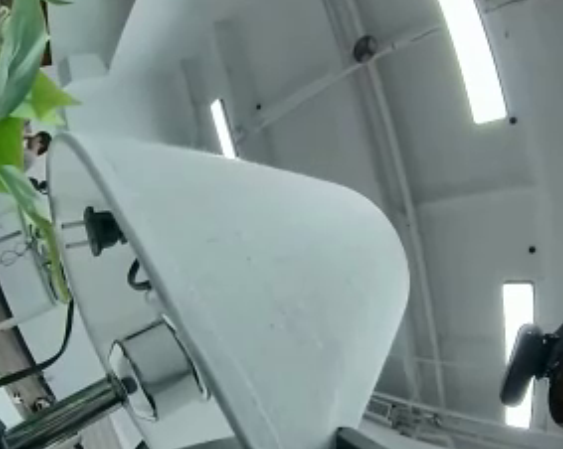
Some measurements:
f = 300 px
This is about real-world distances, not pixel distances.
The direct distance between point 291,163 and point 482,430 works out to 370 cm.
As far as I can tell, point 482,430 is 222 cm from the camera.
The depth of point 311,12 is 291 cm.
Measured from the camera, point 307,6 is 293 cm away.
